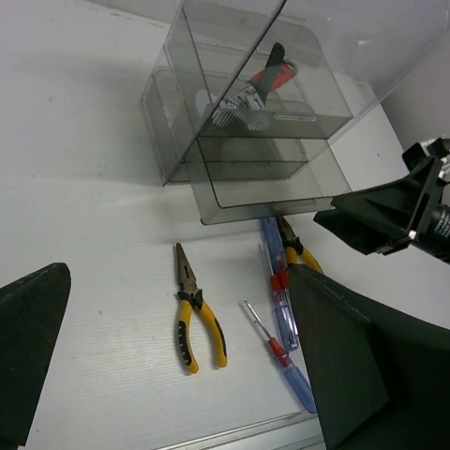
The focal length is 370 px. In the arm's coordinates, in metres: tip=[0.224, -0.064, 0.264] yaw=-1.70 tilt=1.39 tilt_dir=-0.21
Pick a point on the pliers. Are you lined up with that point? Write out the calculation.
Pliers: pixel (188, 294)
Spot straight below the gripper: (78, 361)
Offset right in the picture: about 0.119 m
Offset up in the picture: about 0.083 m
Picture right, in the arm's axes = (cos(yaw), sin(yaw)) = (cos(-1.70), sin(-1.70)) = (-0.129, -0.992)
Picture up, in the arm's axes = (-sin(yaw), cos(yaw)) = (0.992, -0.129)
Move = offset right * picture right + offset up * picture up = 0.119 * (-0.129, -0.992) + 0.083 * (0.992, -0.129) = (0.067, -0.129) m
Goal = tip + move = (0.224, -0.064) + (0.067, -0.129) = (0.291, -0.193) m
Length of the move = sqrt(0.067^2 + (-0.129)^2) = 0.145 m
Lined up (within 0.02 m)? 0.145 >= 0.02, so no
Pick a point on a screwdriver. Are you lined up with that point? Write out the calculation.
Screwdriver: pixel (293, 374)
Spot straight below the gripper: (78, 361)
Offset right in the picture: about 0.264 m
Offset up in the picture: about -0.004 m
Picture right, in the arm's axes = (cos(yaw), sin(yaw)) = (cos(-1.70), sin(-1.70)) = (-0.129, -0.992)
Picture up, in the arm's axes = (-sin(yaw), cos(yaw)) = (0.992, -0.129)
Move = offset right * picture right + offset up * picture up = 0.264 * (-0.129, -0.992) + (-0.004) * (0.992, -0.129) = (-0.038, -0.261) m
Goal = tip + move = (0.224, -0.064) + (-0.038, -0.261) = (0.186, -0.325) m
Length of the move = sqrt((-0.038)^2 + (-0.261)^2) = 0.264 m
Lined up (within 0.02 m)? 0.264 >= 0.02, so no
